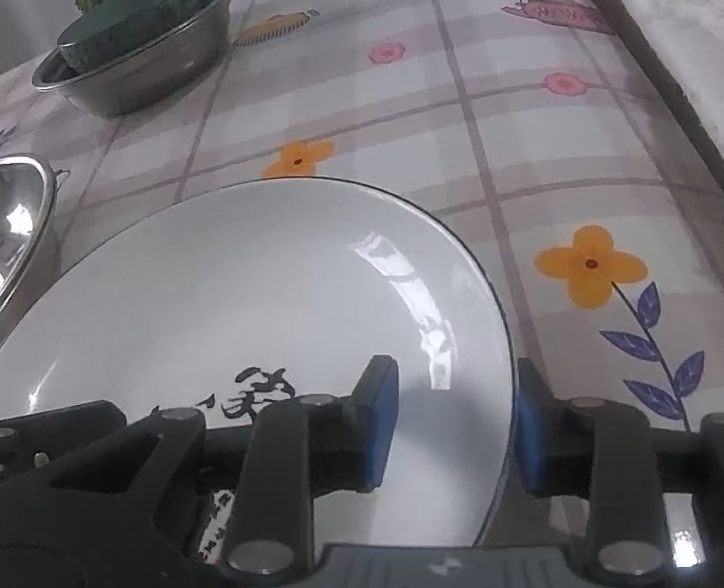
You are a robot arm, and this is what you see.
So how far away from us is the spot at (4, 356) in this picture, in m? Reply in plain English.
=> The spot at (4, 356) appears at a camera distance of 0.190 m.
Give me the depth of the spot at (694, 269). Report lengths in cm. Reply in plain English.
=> The z-distance from the camera to the spot at (694, 269) is 19.1 cm.
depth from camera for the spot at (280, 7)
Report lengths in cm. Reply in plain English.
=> Along the camera's viewing axis, the spot at (280, 7) is 45.9 cm out.
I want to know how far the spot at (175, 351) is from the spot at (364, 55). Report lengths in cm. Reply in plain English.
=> Measured point to point, the spot at (175, 351) and the spot at (364, 55) are 22.3 cm apart.
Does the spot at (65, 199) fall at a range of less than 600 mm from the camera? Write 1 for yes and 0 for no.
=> 1
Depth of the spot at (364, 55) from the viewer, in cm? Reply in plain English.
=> The range from the camera to the spot at (364, 55) is 34.7 cm.
